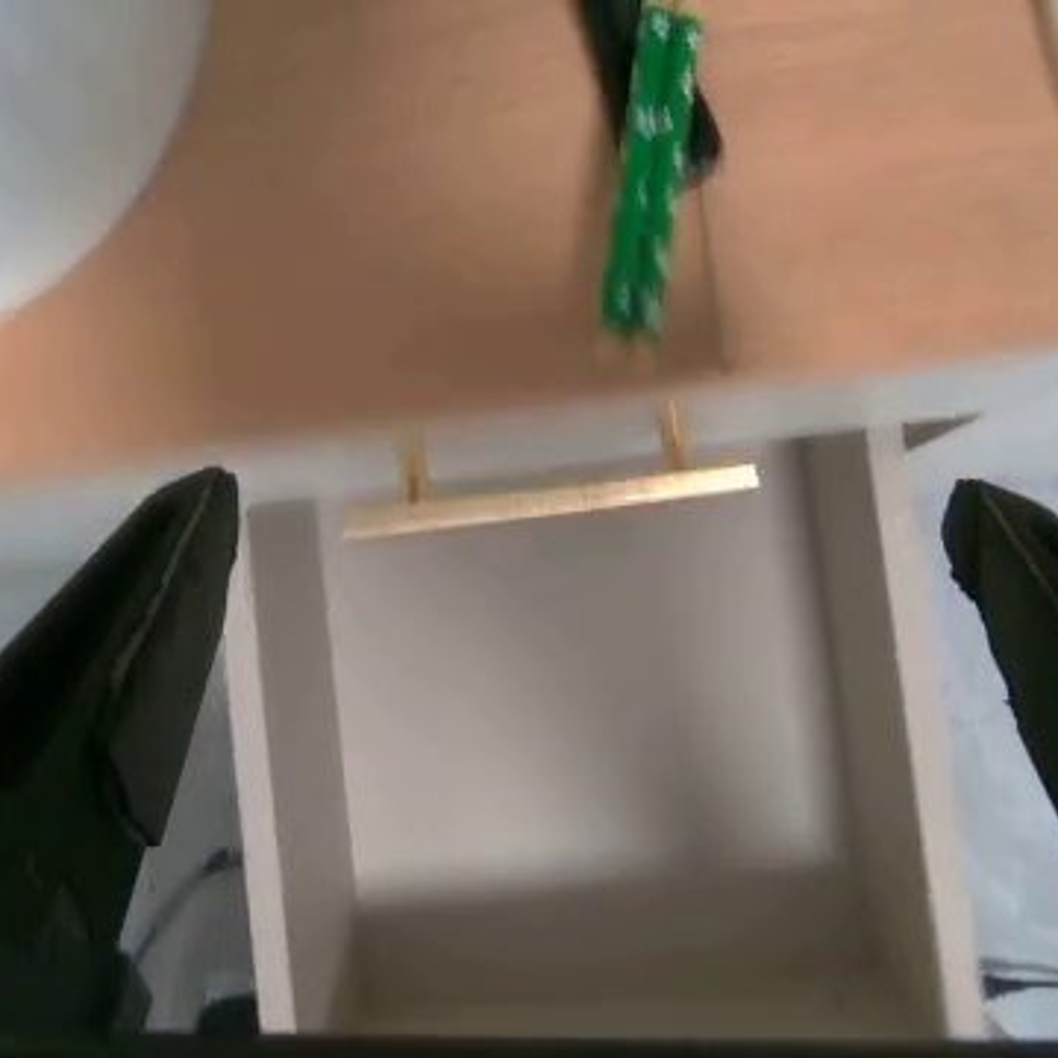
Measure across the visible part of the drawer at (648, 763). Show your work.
Physical size: about 32.8 cm
Edges: (243, 811), (946, 729)
Size in the image = sqrt((946 - 243)^2 + (811 - 729)^2) = 708 px
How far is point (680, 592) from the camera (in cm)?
59.5
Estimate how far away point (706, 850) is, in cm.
59.9
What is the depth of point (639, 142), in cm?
19.4
